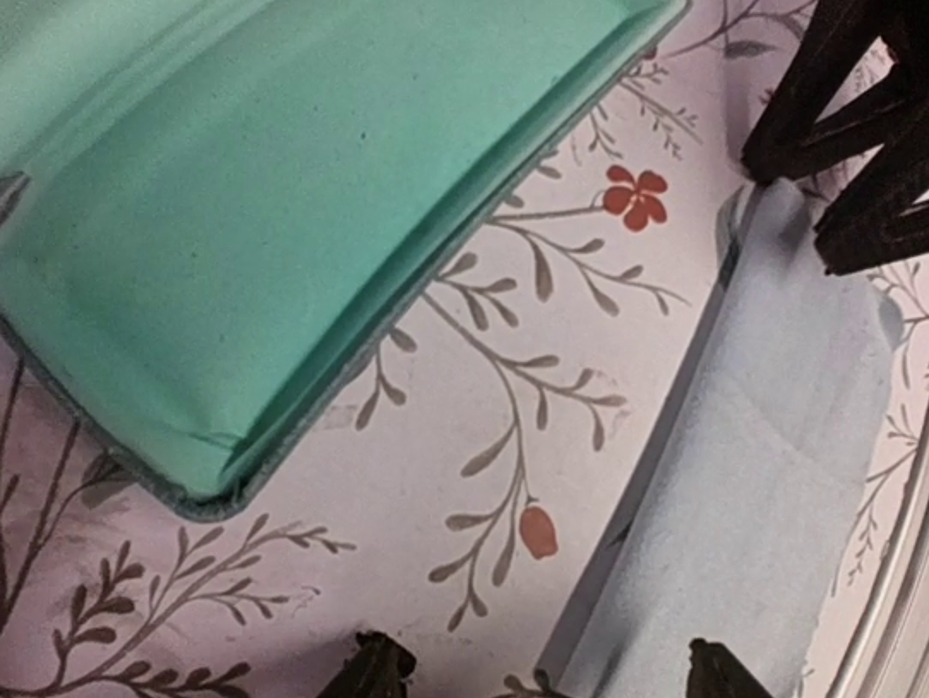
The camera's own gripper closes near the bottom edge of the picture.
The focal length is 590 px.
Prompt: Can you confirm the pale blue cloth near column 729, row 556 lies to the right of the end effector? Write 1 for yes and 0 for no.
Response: 1

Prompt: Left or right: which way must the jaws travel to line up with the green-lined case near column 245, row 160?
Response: left

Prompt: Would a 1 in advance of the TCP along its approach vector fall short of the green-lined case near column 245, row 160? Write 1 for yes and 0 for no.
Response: 1

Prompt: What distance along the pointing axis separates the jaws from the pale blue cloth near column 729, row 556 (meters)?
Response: About 0.034 m, forward only.

